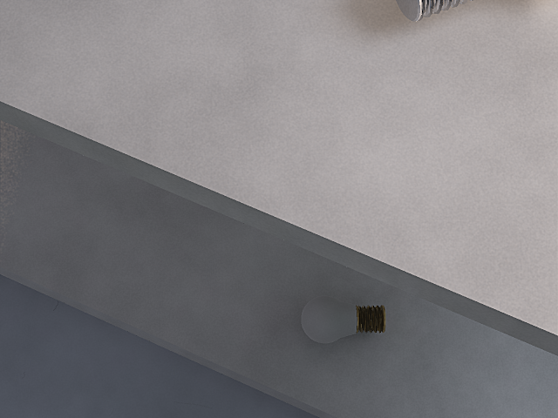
<question>Distance between the bulb at [339, 319] and the spot at pixel [369, 132] please
I need it in centimetres.</question>
<answer>18.8 cm</answer>
<question>Which one is closer up, the spot at pixel [253, 54] or the bulb at [339, 319]?</question>
<answer>the spot at pixel [253, 54]</answer>
<question>Compute the depth of the spot at pixel [369, 132] in camera coordinates. I need it in centimetres.</question>
<answer>32.0 cm</answer>
<question>What's the range from the camera to the spot at pixel [451, 265] (centimetres)?</question>
<answer>30.3 cm</answer>
